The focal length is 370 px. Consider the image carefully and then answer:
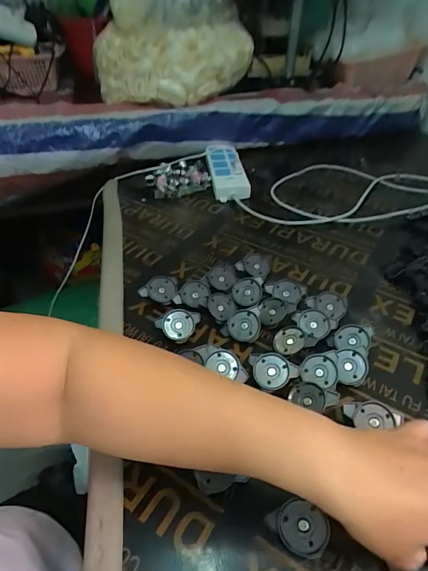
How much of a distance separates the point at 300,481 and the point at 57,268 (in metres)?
1.273

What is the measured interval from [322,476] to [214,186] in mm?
649

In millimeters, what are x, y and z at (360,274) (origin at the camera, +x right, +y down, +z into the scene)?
(241, -17, 601)

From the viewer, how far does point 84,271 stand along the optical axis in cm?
134.1

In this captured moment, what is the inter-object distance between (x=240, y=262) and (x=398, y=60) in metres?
0.869

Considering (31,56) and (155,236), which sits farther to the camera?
(31,56)

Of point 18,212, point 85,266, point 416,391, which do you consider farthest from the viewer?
point 85,266

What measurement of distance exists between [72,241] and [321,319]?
1.057 metres

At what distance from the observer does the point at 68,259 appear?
4.368 feet

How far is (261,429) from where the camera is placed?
0.258m

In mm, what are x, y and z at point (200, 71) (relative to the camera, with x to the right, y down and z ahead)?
(-31, -487, 833)

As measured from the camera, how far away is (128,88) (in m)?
0.807

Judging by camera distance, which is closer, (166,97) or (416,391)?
(416,391)

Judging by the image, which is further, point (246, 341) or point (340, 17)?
point (340, 17)

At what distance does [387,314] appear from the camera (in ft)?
1.756

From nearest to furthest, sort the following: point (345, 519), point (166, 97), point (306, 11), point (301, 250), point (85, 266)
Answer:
point (345, 519), point (301, 250), point (166, 97), point (306, 11), point (85, 266)

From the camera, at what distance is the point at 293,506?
1.073 ft

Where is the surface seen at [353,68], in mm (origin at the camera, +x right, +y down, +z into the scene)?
(386, -602, 1016)

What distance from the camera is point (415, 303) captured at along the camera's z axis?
54.9 centimetres

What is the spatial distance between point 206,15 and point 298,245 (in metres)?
0.519

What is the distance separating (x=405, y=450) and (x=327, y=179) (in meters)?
0.692

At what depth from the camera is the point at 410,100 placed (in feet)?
3.133

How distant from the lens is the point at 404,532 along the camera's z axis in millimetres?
240
